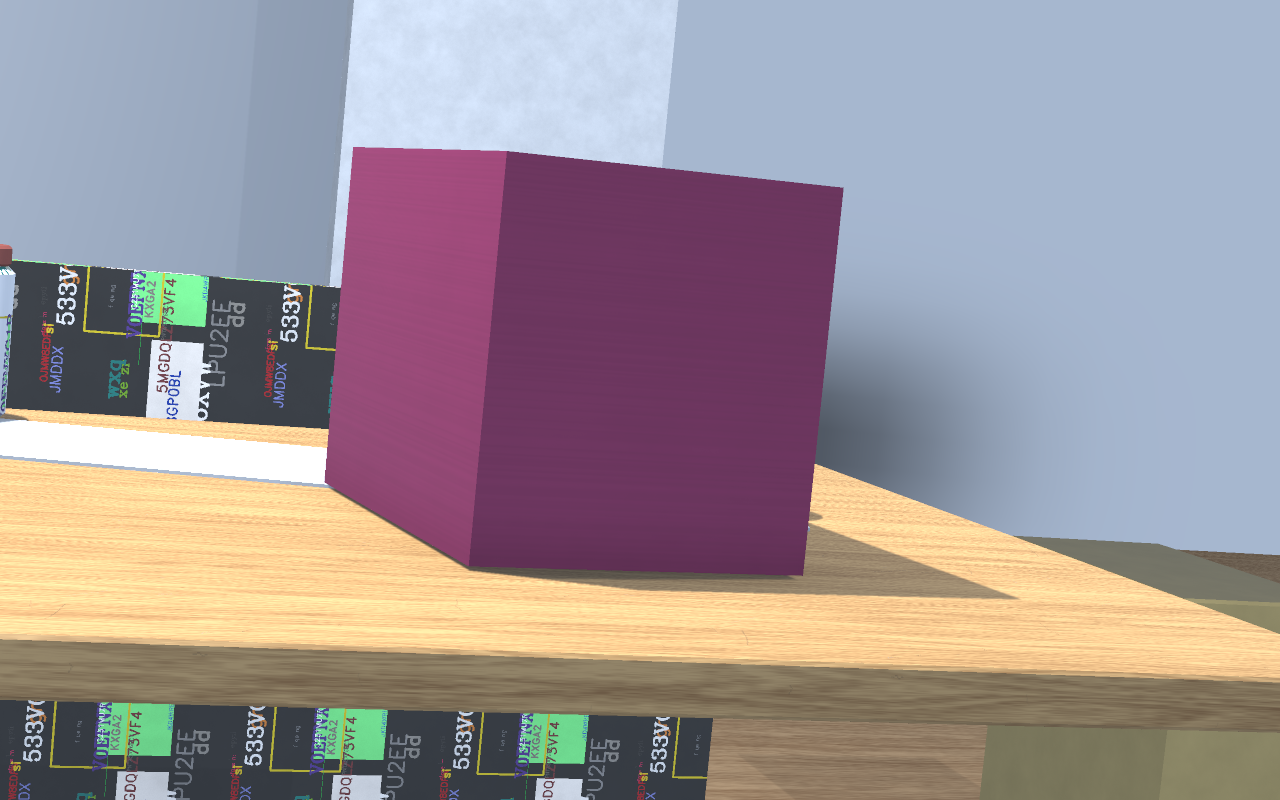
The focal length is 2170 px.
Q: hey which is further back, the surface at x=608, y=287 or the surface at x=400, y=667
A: the surface at x=608, y=287
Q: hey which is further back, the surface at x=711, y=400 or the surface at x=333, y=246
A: the surface at x=333, y=246
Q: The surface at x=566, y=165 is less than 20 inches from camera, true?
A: nope
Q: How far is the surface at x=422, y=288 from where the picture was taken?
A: 49.2 inches
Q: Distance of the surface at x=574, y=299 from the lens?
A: 45.4 inches
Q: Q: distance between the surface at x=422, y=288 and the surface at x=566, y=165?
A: 5.9 inches
